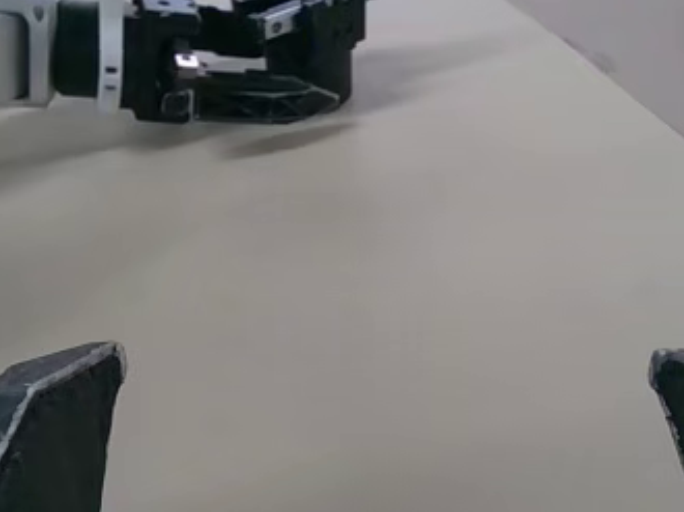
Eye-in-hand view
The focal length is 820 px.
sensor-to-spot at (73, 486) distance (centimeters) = 8
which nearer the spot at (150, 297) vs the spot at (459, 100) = spot at (150, 297)
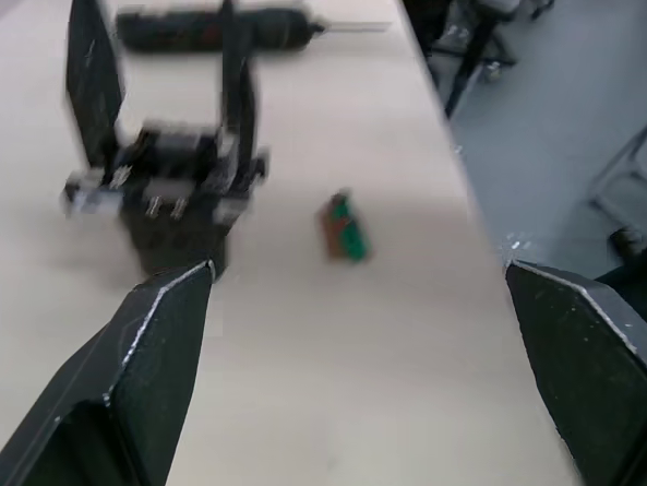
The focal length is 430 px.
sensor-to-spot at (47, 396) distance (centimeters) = 6
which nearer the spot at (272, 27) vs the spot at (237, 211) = spot at (237, 211)
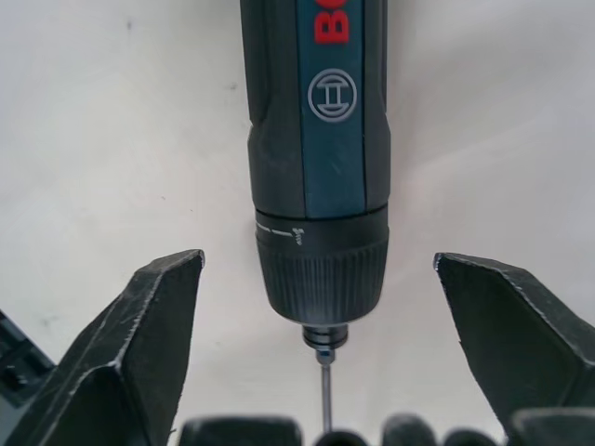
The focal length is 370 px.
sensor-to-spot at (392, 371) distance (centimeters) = 11
